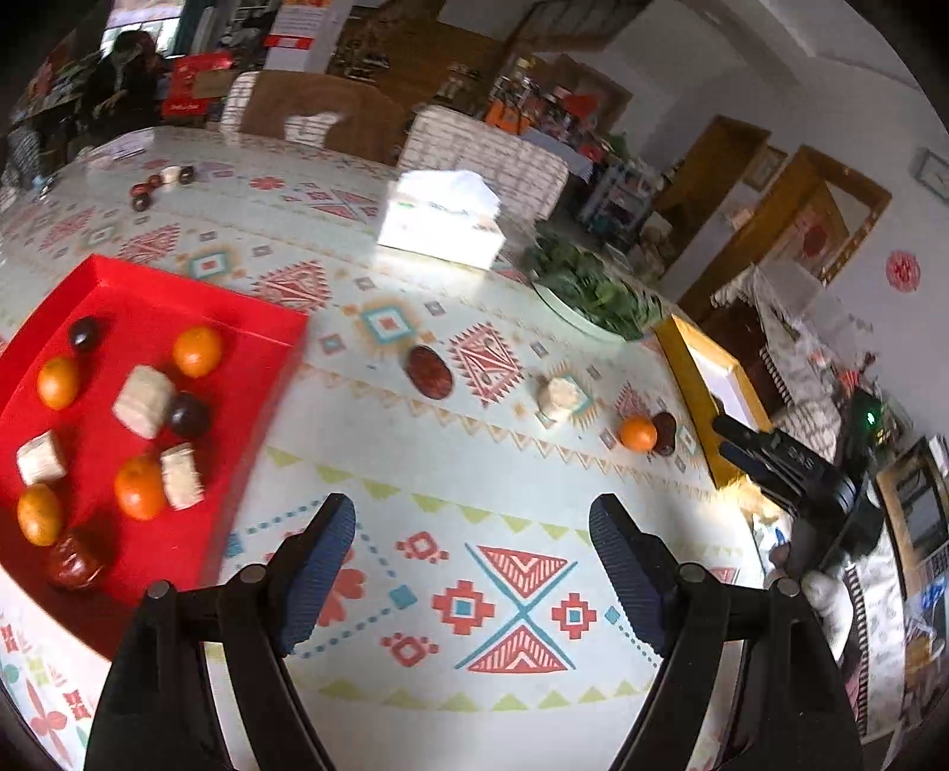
Side to side, the width of the red date near 427,370 is about 2.8 centimetres.
The real-world length of the red date near 427,370 comes to approximately 4.6 centimetres.
From the camera's viewpoint, the closer of the pale block near 557,399 and the red date near 427,370 is the red date.
As the crow flies, the red tray near 177,296 to the dark date near 664,432 is 45.8 centimetres.
